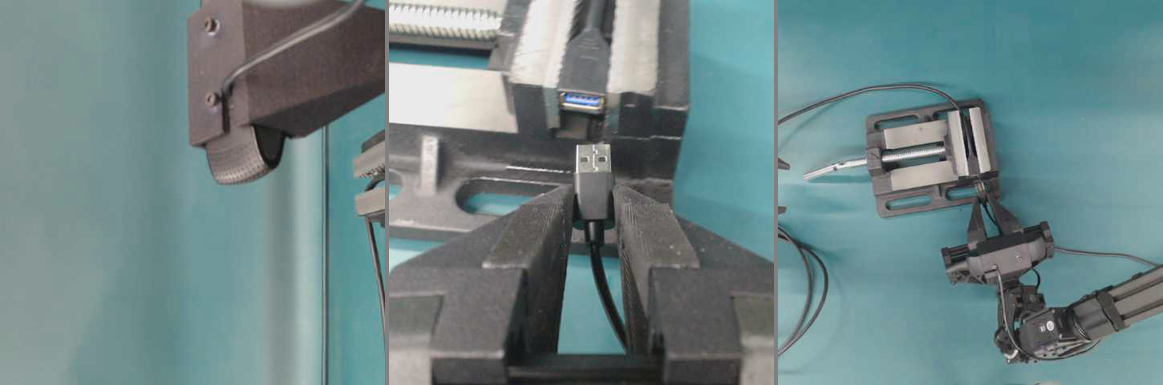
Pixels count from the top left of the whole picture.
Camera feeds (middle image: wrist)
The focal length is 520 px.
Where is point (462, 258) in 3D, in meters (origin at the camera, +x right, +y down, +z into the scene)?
(-0.021, 0.012, 0.094)

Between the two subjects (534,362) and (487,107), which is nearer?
(534,362)

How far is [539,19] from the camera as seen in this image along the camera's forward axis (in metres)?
0.211

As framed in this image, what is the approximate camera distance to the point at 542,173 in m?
0.226

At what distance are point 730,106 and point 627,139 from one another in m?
0.093

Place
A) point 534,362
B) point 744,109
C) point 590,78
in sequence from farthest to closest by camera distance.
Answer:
1. point 744,109
2. point 590,78
3. point 534,362

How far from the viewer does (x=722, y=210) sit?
0.755 ft

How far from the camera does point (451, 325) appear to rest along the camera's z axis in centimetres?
7.5

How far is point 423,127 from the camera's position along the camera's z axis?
215 millimetres

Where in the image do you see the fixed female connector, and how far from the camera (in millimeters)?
(582, 99), 192 millimeters

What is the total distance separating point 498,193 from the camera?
0.754 ft

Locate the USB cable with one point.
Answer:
(593,191)

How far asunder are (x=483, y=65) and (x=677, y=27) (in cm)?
11.5

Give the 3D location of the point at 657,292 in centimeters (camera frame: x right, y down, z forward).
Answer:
(1.2, 1.6, 8.4)

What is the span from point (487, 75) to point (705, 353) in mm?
190

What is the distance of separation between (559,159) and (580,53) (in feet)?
0.150

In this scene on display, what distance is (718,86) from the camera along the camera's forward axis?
0.283 m

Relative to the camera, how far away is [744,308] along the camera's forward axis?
0.078m

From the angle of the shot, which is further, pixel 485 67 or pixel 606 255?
pixel 485 67
